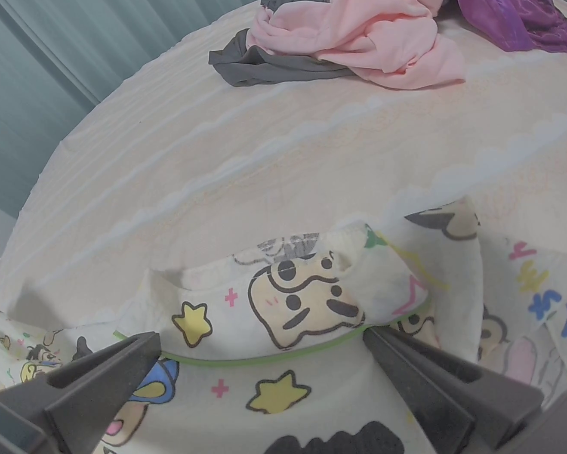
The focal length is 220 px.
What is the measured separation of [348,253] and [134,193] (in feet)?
0.643

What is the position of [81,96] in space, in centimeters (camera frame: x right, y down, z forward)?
(-118.9, -79.3, 88.2)

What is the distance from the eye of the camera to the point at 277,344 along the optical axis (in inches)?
3.22

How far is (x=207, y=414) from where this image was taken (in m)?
0.071

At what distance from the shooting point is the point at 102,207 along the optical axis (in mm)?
198

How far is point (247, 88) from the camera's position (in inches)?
8.14

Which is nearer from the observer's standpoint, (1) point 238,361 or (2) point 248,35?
(1) point 238,361

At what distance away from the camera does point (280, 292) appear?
91 mm

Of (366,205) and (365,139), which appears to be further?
(365,139)

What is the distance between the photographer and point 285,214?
0.116 meters

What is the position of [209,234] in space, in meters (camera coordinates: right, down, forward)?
(-0.043, 0.004, 0.126)

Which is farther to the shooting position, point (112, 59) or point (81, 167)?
point (112, 59)

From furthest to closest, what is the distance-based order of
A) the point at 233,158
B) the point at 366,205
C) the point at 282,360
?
the point at 233,158 > the point at 366,205 > the point at 282,360

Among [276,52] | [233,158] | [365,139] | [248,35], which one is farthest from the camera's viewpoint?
[248,35]

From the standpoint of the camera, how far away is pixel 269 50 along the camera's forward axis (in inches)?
7.32

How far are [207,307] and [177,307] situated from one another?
17 mm

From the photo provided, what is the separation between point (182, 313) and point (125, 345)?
36 millimetres

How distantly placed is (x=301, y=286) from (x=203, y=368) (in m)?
0.058

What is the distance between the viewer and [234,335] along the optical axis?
8.9 centimetres

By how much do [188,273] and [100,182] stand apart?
242mm

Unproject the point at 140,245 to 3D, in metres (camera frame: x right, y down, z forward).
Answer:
(-0.104, 0.014, 0.143)

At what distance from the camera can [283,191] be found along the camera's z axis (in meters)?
0.124

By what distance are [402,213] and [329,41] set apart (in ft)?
0.445
